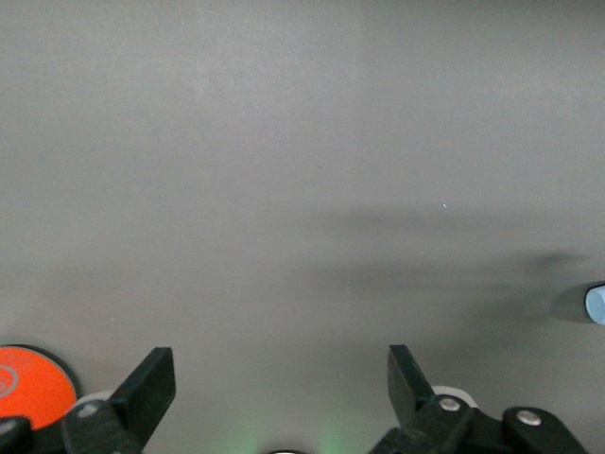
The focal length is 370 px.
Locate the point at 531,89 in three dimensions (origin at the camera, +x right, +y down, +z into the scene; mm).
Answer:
(306, -192, 491)

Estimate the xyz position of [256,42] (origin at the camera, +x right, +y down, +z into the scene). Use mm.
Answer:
(-64, -247, 476)

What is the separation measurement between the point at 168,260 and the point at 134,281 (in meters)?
0.068

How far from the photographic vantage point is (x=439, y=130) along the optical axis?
50.7 cm

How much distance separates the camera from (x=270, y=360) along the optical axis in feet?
2.017

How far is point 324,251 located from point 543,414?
46.5cm

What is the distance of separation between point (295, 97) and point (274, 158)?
0.086 meters

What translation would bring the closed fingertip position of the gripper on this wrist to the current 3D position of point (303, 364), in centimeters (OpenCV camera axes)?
(0.8, 16.3, 45.2)

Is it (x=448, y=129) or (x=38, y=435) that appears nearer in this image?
(x=38, y=435)

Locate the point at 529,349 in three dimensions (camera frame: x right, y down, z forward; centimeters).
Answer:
(37.5, 19.8, 60.6)

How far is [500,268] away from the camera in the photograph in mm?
565

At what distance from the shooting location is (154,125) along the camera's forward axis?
0.507 m

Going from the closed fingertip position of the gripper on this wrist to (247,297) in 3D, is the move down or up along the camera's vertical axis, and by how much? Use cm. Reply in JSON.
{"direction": "down", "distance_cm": 4.3}

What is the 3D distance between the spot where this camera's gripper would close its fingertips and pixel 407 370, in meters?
0.062

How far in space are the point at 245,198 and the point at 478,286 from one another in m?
0.387

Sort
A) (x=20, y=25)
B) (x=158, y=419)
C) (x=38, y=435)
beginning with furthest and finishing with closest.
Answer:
(x=20, y=25), (x=158, y=419), (x=38, y=435)

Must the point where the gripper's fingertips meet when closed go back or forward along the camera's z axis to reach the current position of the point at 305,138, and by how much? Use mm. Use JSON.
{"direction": "forward", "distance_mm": 347}

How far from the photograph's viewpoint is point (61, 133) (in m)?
0.510

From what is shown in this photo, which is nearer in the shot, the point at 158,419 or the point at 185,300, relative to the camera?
the point at 158,419

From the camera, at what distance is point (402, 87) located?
1.611 feet

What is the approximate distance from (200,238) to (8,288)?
1.072 feet

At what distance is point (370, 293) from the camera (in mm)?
578

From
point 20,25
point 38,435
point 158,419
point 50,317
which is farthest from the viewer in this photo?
point 50,317

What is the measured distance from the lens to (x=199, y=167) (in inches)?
20.60

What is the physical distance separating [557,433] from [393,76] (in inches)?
18.73

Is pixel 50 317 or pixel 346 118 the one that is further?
pixel 50 317

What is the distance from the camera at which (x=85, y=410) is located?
0.103 meters
